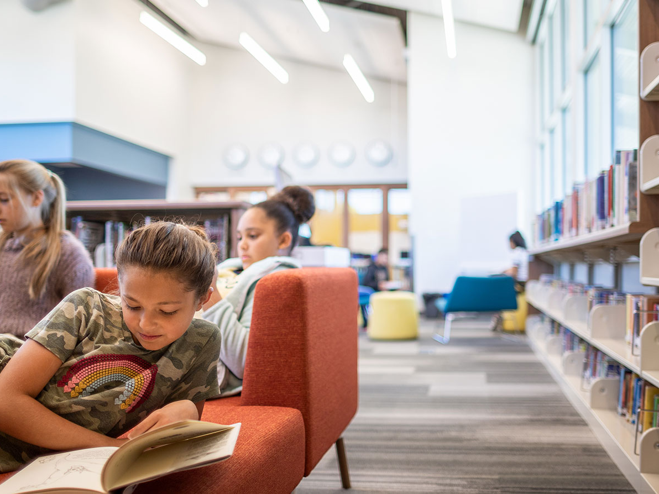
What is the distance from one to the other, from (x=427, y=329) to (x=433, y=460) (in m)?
4.73

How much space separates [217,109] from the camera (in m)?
10.7

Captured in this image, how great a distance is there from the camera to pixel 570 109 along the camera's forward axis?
5.81 meters

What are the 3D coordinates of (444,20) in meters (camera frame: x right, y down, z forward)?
(1.42, -2.81, 7.68)

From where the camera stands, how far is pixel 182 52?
10303mm

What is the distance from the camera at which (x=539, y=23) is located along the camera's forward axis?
765cm

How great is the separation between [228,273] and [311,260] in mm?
2367

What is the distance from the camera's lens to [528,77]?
8304 mm

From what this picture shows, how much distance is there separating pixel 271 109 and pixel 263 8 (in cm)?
221

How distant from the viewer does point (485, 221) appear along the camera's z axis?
24.9 feet

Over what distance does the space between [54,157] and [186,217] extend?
17.4 feet

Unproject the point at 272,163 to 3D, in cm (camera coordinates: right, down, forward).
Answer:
(-99, -145, 1050)

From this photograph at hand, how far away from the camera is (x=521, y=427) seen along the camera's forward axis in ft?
9.47

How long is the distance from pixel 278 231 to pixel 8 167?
913 mm

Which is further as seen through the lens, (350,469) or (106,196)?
(106,196)

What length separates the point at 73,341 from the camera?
3.51 feet

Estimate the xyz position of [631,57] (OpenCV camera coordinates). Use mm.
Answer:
(1751, -1101, 3673)

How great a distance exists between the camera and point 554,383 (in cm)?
396

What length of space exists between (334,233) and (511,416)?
25.4 feet

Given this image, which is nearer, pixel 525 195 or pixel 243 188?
pixel 525 195

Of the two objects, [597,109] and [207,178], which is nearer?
[597,109]

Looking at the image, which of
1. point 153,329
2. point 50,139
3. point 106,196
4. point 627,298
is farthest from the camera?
point 106,196

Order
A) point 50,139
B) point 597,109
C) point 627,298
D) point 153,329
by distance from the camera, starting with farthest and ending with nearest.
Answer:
point 50,139 > point 597,109 > point 627,298 > point 153,329
